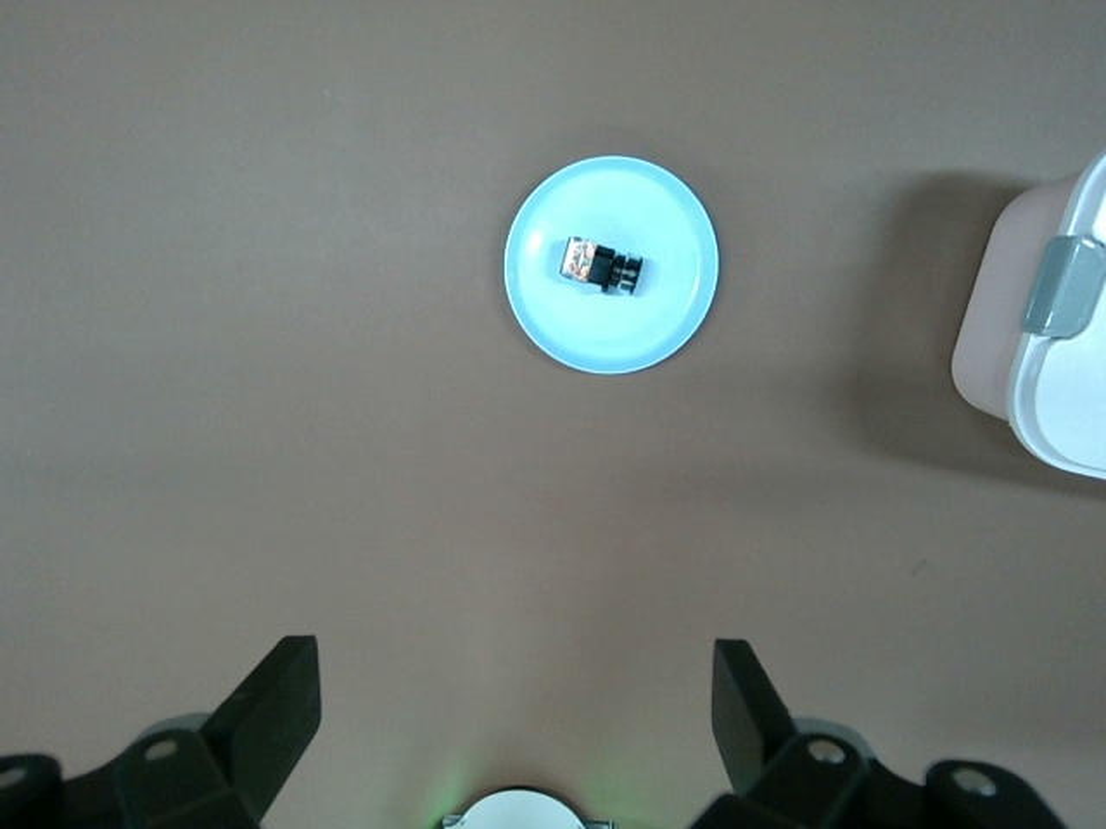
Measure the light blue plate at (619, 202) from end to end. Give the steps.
Real size ≈ 18.3 cm
Opposite edges: (611, 158), (611, 372)
Apparent size = 372 - 158 = 214 px
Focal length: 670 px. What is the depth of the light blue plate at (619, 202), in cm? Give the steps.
Depth = focal length · real size / apparent size = 670 · 18.3 / 214 = 57.3 cm
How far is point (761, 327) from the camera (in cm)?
60.3
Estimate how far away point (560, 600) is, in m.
0.668
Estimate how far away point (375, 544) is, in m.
0.666
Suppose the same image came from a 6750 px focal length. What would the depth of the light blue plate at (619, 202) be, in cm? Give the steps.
Depth = focal length · real size / apparent size = 6750 · 18.3 / 214 = 577.2 cm
